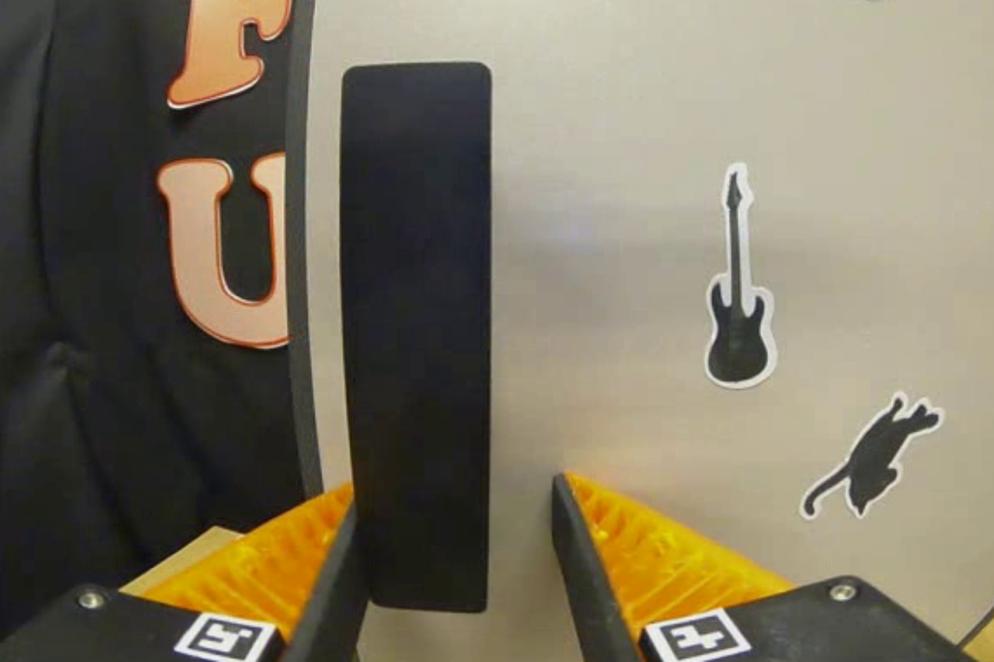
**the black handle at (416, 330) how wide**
Around 3.2cm, I'd say.

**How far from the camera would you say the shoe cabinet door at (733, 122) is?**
Its depth is about 13.8cm.

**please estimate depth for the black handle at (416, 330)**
About 12.3cm from the camera.

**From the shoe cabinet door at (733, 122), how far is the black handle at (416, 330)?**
The distance is about 10.2cm.

